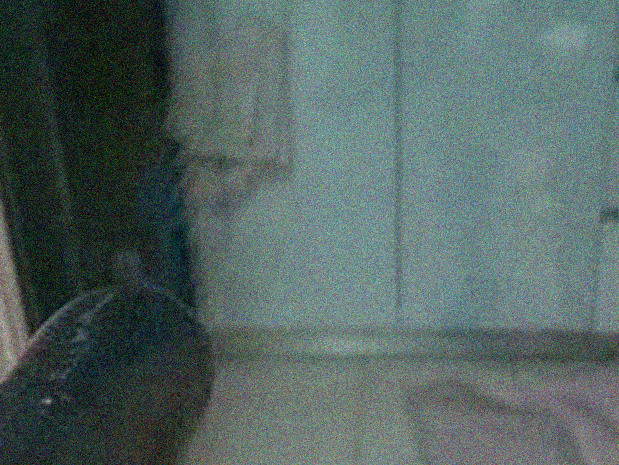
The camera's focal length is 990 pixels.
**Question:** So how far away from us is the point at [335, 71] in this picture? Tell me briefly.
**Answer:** I'd say 85.1 cm.

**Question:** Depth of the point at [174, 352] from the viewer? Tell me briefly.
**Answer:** The point at [174, 352] sits about 9.3 cm away.

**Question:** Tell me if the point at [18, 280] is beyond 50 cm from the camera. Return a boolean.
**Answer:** true

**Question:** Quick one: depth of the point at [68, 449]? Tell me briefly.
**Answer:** I'd estimate 7.1 cm.

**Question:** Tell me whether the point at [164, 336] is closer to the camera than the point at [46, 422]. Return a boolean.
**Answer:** false

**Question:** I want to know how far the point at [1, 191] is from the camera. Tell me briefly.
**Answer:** 77.7 cm, roughly.

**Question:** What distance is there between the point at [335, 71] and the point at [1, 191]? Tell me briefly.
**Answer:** Roughly 28.7 cm in a straight line.

